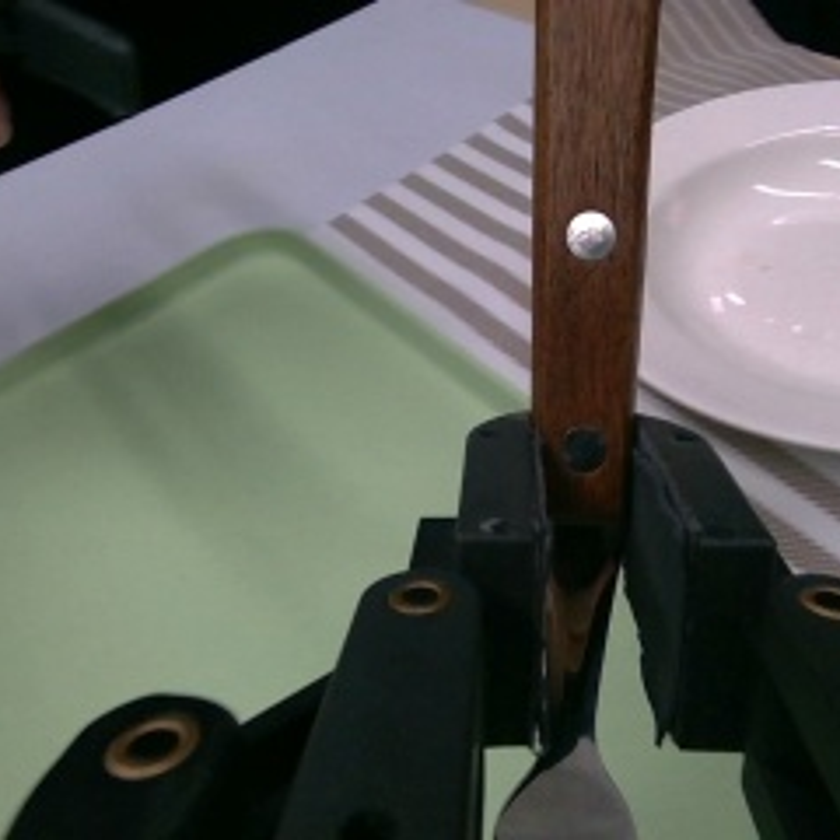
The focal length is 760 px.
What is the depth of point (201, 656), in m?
0.232
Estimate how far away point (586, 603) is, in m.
0.089
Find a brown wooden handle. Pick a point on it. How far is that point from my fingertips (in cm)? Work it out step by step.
Where the fingertips would meet: at (566, 464), depth ≈ 11.2 cm
Brown wooden handle: at (582, 411), depth ≈ 8.4 cm
Ahead = object depth - fingertip depth = 8.4 - 11.2 = -2.8 cm
Right of the fingertips ≈ 0.0 cm
Down from the fingertips ≈ -0.7 cm
Distance = √(ahead² + right² + down²) = √((-2.8)² + 0.0² + (-0.7)²) = 2.9 cm
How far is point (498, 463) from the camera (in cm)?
8.2
